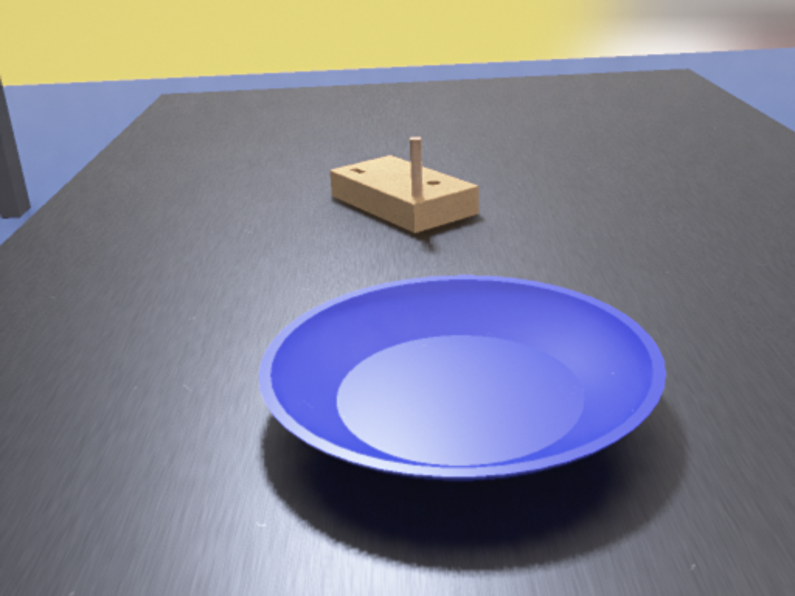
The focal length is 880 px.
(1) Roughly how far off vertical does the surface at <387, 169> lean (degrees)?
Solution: About 90 degrees.
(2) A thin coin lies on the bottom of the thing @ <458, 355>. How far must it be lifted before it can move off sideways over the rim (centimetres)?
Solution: About 1.7 cm.
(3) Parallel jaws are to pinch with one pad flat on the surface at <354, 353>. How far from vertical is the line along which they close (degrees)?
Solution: About 28 degrees.
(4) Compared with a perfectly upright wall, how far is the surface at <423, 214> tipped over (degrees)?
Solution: About 0 degrees.
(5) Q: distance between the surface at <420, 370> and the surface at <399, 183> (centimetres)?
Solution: About 21.4 cm.
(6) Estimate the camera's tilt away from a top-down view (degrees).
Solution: About 65 degrees.
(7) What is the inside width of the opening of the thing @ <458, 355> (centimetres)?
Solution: About 15.0 cm.
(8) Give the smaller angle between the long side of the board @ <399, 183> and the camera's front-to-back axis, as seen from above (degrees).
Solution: About 34 degrees.
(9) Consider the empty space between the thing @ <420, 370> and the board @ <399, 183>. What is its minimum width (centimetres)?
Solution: About 11.4 cm.
